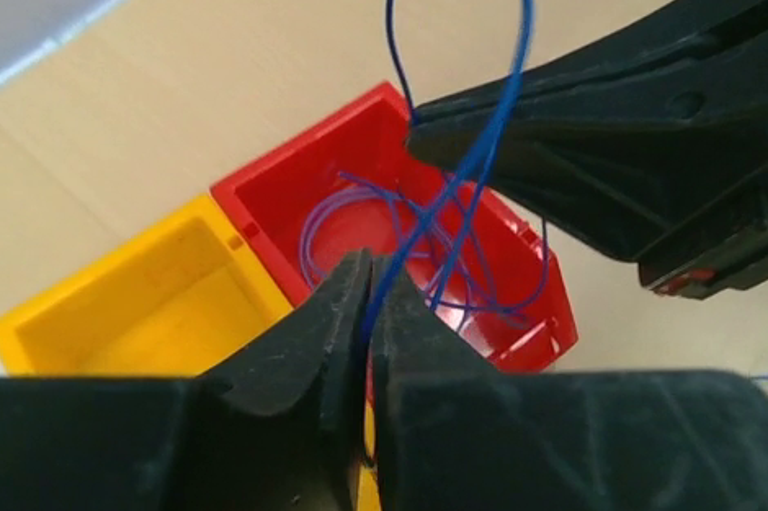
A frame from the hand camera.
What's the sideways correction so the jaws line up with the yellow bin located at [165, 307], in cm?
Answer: 13.1 cm to the left
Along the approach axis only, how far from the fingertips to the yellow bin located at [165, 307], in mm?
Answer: ~106 mm
